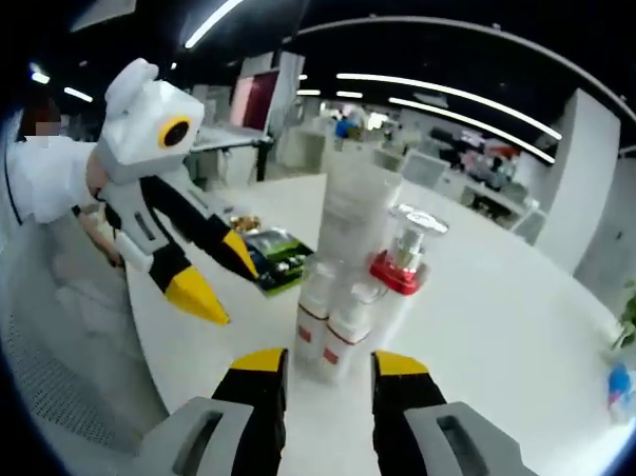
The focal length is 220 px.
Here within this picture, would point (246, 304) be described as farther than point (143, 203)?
Yes

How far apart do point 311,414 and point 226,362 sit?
0.097m

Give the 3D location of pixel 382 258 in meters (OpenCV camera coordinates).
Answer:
(0.044, 0.014, 0.147)

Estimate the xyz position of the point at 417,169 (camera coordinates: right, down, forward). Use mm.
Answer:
(820, -588, 1679)

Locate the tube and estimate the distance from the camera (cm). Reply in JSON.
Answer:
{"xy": [354, 212], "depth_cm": 15.4}

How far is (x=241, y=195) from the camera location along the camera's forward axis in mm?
561

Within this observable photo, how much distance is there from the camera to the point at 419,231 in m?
0.126

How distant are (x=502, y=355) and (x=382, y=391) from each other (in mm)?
311

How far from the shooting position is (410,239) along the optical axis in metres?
0.130

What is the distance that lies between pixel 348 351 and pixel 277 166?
12.793 ft

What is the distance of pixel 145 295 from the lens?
9.00 inches

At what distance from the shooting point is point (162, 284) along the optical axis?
0.399 feet

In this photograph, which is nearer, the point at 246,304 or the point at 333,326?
the point at 333,326

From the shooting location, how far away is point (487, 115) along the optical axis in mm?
3250

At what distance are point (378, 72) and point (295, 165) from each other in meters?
2.791

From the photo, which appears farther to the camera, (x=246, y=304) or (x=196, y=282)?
(x=246, y=304)

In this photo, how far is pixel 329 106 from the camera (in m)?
4.396

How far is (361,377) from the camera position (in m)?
0.192
